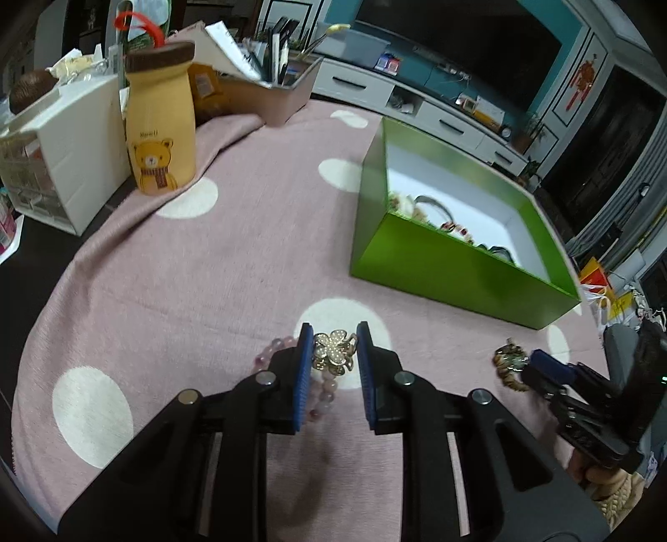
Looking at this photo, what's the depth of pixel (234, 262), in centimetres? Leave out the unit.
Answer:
18.4
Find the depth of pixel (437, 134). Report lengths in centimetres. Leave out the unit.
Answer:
168.3
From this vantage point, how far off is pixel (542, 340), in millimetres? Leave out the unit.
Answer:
241
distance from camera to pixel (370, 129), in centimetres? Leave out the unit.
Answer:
42.1
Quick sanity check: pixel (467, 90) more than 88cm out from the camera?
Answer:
Yes.
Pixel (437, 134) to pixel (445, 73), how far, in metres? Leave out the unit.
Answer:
0.583
